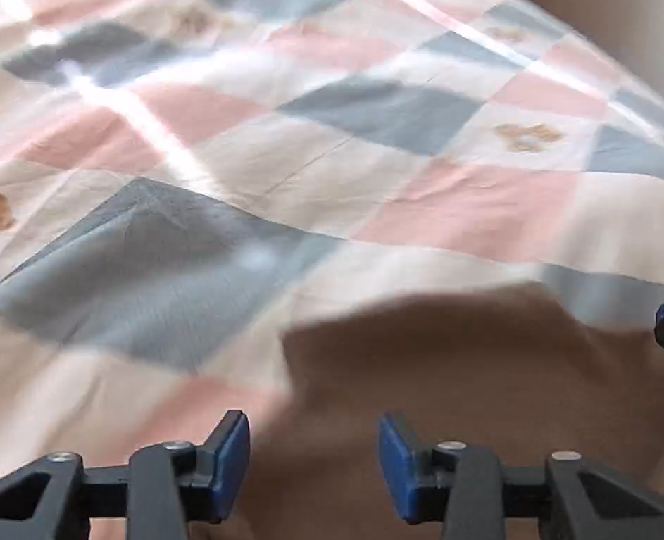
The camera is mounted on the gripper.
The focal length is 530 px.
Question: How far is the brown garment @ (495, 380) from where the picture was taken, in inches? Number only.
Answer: 10.5

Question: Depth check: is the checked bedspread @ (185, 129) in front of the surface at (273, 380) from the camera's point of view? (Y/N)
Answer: N

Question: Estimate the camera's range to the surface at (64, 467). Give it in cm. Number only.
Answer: 8.3

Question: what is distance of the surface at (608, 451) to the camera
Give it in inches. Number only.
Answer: 9.9

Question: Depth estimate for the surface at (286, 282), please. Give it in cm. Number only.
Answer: 29.8

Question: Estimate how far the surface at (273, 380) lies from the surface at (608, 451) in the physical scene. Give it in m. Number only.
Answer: 0.188

